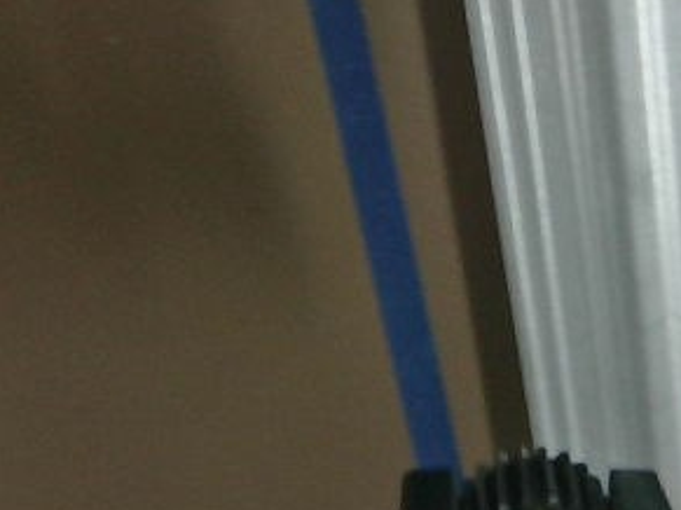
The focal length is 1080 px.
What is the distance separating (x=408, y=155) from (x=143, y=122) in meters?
0.05

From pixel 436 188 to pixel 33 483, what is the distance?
4.45 inches

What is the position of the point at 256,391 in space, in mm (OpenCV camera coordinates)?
(-18, 29, 239)

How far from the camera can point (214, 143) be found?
8.43 inches

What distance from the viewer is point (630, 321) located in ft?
0.73

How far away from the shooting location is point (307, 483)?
24.8 centimetres

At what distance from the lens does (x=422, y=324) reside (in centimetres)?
22.9

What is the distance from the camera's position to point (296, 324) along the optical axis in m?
0.23

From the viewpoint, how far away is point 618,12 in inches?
7.70

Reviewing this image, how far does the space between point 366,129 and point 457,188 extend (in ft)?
0.07

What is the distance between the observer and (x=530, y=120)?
0.675 feet

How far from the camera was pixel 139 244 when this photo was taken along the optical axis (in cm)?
22.5

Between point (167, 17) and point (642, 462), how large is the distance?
138 millimetres

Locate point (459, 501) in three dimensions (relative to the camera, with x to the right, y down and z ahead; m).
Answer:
(0.017, 0.035, 0.157)

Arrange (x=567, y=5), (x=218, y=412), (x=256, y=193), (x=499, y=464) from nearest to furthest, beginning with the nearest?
1. (x=499, y=464)
2. (x=567, y=5)
3. (x=256, y=193)
4. (x=218, y=412)

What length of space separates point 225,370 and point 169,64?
0.07 metres

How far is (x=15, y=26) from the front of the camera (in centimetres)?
20.7

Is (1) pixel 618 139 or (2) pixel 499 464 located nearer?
(2) pixel 499 464

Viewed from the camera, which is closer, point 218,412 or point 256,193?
point 256,193

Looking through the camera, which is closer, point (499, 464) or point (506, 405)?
point (499, 464)

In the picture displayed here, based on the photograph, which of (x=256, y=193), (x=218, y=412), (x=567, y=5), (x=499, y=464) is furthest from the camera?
(x=218, y=412)

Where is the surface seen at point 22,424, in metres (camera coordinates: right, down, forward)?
(-0.068, 0.036, 0.247)
